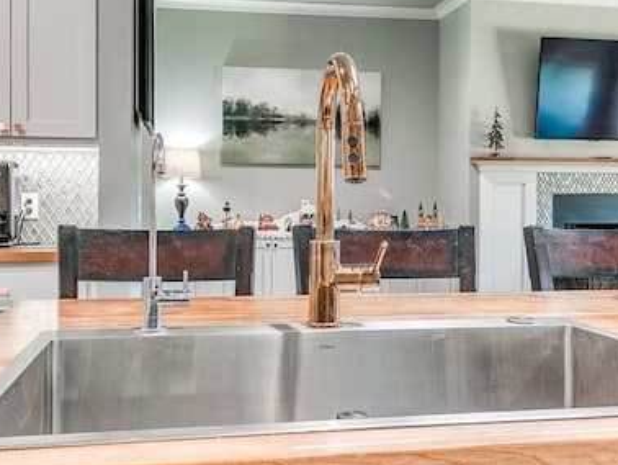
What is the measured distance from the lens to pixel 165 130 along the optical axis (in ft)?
19.0

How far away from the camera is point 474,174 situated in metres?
5.36

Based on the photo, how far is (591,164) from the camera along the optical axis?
5396 mm

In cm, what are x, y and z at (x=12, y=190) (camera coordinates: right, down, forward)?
(-110, -16, 276)

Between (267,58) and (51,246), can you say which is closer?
(51,246)

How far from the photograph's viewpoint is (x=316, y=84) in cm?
593

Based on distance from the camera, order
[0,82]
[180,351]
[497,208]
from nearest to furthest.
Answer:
[180,351] < [0,82] < [497,208]

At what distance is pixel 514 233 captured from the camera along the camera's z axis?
5.30 metres

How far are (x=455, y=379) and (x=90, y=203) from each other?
7.89 feet

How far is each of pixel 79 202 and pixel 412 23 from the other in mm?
3777

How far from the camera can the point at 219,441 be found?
1.67 ft

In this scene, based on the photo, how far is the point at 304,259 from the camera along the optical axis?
1.55 meters

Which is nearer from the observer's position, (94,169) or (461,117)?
(94,169)

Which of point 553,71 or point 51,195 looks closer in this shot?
point 51,195

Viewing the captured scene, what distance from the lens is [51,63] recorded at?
2752 millimetres

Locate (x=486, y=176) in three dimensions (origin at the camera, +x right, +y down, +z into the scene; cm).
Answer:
(131, -42, 529)

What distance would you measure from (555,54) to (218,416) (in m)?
5.10

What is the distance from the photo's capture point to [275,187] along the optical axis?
5.83 metres

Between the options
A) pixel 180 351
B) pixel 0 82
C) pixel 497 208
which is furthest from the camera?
pixel 497 208

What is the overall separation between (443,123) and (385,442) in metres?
5.60

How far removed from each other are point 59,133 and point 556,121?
392 cm

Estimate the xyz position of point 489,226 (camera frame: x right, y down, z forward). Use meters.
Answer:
(1.32, -0.04, 5.27)

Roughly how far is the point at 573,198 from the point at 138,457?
5.43m
